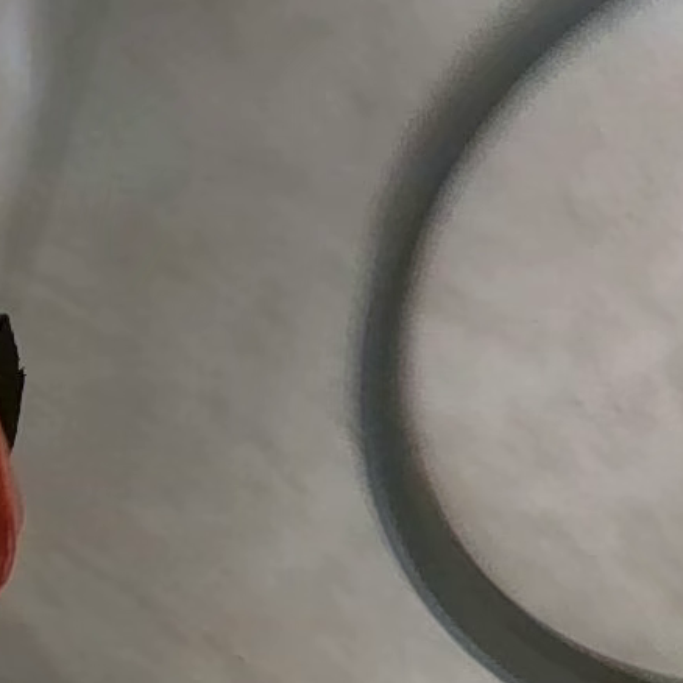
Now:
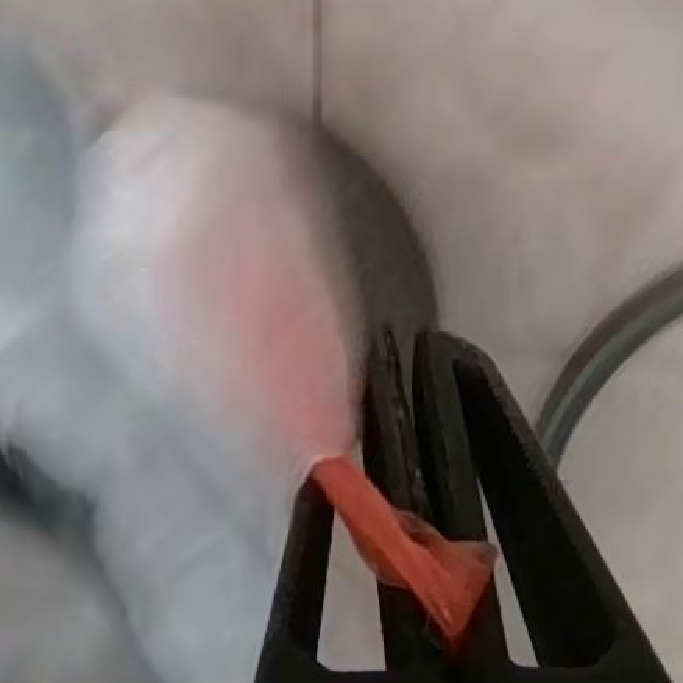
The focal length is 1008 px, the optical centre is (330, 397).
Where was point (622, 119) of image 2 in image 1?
out of view
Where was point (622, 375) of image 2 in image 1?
[642, 5]
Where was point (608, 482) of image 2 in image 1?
[545, 189]
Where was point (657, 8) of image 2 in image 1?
out of view
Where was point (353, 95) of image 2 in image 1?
out of view
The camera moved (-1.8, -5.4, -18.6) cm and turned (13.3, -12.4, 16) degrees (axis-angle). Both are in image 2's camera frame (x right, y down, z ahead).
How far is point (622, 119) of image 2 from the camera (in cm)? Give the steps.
In image 1: out of view, so can't triangulate
Depth ≈ 39.1 cm
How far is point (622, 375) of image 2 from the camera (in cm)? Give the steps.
In image 1: (642, 5)
Lens distortion: small
Without the rotation = (642, 5) rotated by (-13.3, 12.4, -16) degrees = (773, 134)
Shift in y = 134 - 375 = -241 px
Pixels from centre = 134 - 397 = -263 px
Depth = (focal length * move down - pixels from centre * move ahead) / shift = (1008 * (-5.4) - (-263) * (-18.6)) / (-241) = (-5443.2 - 4891.8) / (-241) = -10335 / (-241) = 42.9 cm
